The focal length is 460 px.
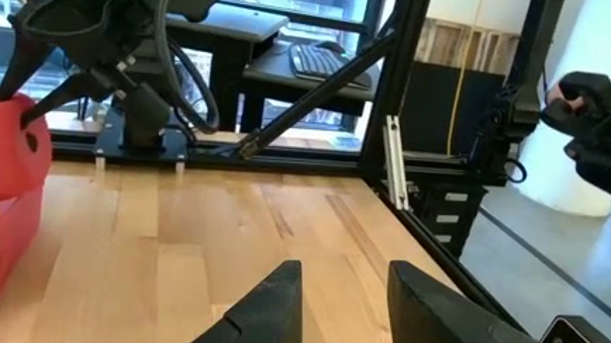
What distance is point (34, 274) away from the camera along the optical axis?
0.411m

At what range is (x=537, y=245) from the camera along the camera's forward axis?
2.627 metres

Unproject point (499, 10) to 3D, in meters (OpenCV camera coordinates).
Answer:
(1.448, -1.203, 3.494)

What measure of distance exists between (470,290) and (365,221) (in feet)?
0.570

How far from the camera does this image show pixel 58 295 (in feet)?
1.284

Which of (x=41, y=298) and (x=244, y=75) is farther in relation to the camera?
(x=244, y=75)

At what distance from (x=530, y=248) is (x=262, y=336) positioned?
2.873 m

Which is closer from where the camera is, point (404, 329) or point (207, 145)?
point (404, 329)

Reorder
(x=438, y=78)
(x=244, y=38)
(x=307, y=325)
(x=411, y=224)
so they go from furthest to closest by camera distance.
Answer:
(x=438, y=78) > (x=244, y=38) > (x=411, y=224) > (x=307, y=325)

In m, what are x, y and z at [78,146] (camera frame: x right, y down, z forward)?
(-0.329, -0.035, 0.654)

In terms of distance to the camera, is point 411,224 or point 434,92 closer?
point 411,224

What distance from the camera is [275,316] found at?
7.3 cm

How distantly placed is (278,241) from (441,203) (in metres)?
0.411

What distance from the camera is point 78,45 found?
13.63 inches

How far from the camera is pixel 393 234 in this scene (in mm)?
619

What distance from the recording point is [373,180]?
2.552 ft

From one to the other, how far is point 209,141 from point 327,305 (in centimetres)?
40.0

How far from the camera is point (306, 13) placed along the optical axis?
3.434m

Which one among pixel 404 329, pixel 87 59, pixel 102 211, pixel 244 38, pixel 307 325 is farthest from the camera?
pixel 244 38

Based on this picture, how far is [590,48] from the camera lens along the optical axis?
291.5 cm

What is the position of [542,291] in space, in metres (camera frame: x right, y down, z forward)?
(1.155, 0.587, 2.187)

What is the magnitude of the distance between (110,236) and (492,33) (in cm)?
365.0

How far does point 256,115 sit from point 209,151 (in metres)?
0.502
